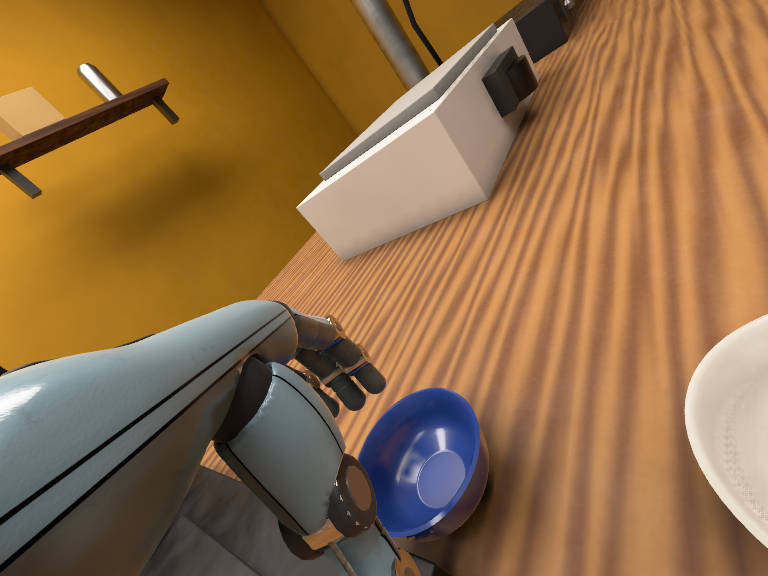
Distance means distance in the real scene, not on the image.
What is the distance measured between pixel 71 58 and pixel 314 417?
2.713 m

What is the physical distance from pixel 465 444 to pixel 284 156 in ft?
9.217

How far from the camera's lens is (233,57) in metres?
2.569

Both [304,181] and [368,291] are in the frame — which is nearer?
[368,291]

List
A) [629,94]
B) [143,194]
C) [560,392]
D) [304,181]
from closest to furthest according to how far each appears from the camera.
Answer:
[560,392] < [629,94] < [143,194] < [304,181]

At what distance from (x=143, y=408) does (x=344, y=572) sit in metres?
0.086

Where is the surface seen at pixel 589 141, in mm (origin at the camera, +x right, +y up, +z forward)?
(288, 205, 497)

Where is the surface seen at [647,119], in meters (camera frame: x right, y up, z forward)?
(0.329, 0.210, 0.443)

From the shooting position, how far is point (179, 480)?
0.064m

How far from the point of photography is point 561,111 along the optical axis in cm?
65.2

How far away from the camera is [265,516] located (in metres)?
0.314

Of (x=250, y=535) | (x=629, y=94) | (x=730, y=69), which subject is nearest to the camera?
(x=250, y=535)

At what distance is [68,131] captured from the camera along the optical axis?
1548 mm

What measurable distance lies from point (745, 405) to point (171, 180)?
2.497 meters

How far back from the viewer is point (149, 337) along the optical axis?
3.56 inches

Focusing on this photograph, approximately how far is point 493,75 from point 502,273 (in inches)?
17.38

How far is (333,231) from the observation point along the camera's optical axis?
0.770m

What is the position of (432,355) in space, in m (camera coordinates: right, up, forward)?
(0.050, -0.070, 0.369)

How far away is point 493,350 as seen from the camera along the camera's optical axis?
0.319 metres

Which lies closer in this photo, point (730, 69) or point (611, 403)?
point (611, 403)

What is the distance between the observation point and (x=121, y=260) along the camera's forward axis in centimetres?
184.2

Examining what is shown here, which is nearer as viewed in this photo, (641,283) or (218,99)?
(641,283)

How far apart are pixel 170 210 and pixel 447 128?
2.045 meters
